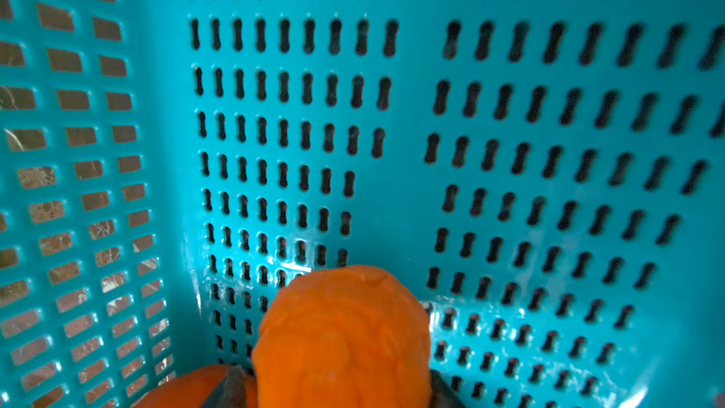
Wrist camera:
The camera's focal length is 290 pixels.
[request] Which side edge of the image is the teal basket located at [202, 131] close to, right or left?
(A) left (B) right
[reply] (A)
[request] Seen through the back of a slide of this image, which side holds the teal basket located at [202, 131], right or left?
(A) left (B) right
[reply] (B)
